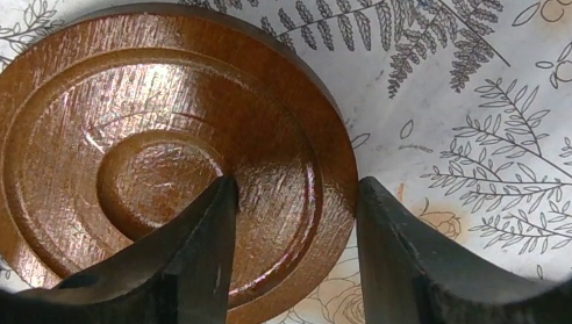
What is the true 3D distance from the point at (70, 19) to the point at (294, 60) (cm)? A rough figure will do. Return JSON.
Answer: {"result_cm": 6}
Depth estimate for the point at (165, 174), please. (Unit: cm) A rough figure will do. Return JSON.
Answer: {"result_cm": 15}
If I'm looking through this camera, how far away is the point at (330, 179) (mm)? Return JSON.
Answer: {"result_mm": 144}
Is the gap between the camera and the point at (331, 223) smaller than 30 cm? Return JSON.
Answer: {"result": true}
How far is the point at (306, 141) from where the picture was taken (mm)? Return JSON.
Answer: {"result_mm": 138}
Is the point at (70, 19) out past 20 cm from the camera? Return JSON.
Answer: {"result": false}
